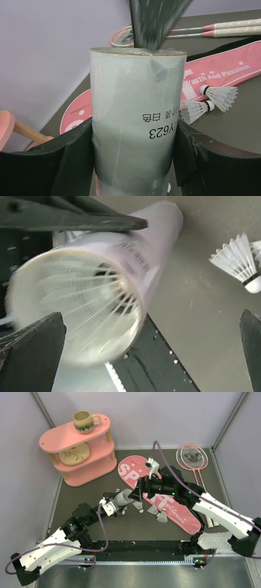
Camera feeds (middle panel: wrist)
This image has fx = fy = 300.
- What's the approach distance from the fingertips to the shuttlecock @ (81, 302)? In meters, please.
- Something like 0.012 meters.
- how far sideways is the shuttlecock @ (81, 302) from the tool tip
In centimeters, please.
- Maybe 3.9 centimeters to the left.
